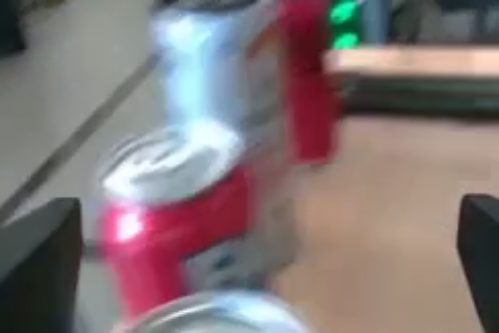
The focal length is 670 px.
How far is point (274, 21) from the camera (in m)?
0.316
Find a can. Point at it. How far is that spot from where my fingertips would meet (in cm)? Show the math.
Where the fingertips would meet: pixel (278, 230), depth ≈ 11.0 cm
Can: pixel (181, 249), depth ≈ 23.8 cm
Forward = object depth − fingertip depth = 23.8 − 11.0 = 12.8 cm
Right of the fingertips ≈ -2.2 cm
Down from the fingertips ≈ 3.0 cm
Distance = √(forward² + right² + down²) = √(12.8² + (-2.2)² + 3.0²) = 13.3 cm
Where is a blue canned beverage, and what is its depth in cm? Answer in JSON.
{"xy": [214, 21], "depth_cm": 29.8}
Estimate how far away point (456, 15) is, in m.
2.696
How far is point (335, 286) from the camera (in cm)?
35.3
